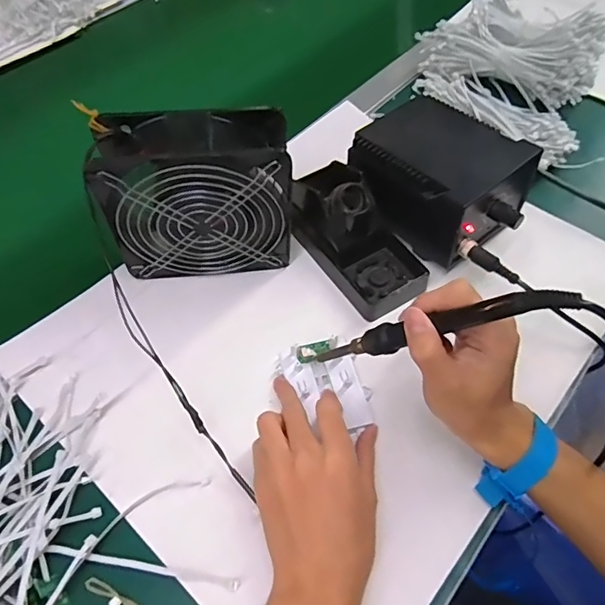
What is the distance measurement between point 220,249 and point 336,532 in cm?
25.0

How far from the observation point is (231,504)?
1.200ft

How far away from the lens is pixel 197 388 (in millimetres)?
428

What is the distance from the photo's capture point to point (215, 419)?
40.8cm

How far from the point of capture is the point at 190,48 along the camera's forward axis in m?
0.825

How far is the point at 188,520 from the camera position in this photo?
0.361 m

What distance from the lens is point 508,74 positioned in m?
0.610

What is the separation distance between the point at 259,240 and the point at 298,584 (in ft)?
0.883

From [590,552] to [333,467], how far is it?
20.0 centimetres

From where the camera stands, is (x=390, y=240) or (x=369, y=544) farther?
(x=390, y=240)

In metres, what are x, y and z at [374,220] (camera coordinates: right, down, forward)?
(0.070, -0.080, 0.482)

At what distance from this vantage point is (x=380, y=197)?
478 millimetres

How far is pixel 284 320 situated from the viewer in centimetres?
46.8

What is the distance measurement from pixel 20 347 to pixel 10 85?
490 mm

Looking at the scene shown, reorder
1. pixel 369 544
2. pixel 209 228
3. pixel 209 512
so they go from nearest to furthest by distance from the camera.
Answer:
pixel 369 544, pixel 209 512, pixel 209 228

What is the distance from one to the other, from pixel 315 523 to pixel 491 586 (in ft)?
1.077

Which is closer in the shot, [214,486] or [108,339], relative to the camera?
[214,486]

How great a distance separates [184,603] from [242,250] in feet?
0.898

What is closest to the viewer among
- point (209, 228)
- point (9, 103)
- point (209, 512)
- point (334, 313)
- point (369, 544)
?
point (369, 544)

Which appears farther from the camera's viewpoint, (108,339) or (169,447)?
(108,339)

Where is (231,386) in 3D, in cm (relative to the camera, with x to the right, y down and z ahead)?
(-6.1, 7.3, 43.1)

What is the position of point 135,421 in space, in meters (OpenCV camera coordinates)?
(-0.133, 0.095, 0.397)

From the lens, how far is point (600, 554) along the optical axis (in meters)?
0.347
